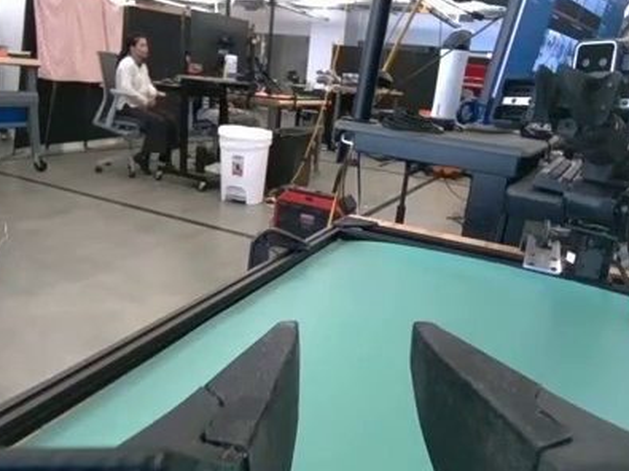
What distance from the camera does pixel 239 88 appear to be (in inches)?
194.37

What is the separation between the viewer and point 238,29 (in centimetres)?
507.3

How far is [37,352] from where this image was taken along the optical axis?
203.4 centimetres

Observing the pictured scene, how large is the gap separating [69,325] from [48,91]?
360.1cm

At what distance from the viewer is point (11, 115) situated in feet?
15.524

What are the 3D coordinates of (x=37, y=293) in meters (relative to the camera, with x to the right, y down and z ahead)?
(-1.385, 0.291, 2.545)

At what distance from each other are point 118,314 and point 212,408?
2551 millimetres

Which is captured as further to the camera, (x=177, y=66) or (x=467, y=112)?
(x=177, y=66)

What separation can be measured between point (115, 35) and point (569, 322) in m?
5.225

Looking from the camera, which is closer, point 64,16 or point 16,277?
point 16,277

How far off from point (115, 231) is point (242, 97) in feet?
7.161

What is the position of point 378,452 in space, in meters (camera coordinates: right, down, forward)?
(0.044, 0.151, 0.353)

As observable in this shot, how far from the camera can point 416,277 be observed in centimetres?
68.2

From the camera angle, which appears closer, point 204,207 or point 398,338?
point 398,338

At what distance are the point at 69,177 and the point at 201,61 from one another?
168.9 cm

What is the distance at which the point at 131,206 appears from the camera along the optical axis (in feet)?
13.753

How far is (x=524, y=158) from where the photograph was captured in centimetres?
111.1

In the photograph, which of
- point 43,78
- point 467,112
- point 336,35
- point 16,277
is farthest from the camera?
point 336,35

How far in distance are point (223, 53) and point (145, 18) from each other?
75.8 centimetres

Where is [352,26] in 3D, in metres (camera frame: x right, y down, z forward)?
(0.404, -2.218, 5.542)

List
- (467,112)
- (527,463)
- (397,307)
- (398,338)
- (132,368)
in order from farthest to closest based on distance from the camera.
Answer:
(467,112) > (397,307) > (398,338) > (132,368) > (527,463)

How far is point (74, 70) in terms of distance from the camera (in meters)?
4.738

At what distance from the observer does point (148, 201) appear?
4.401 meters
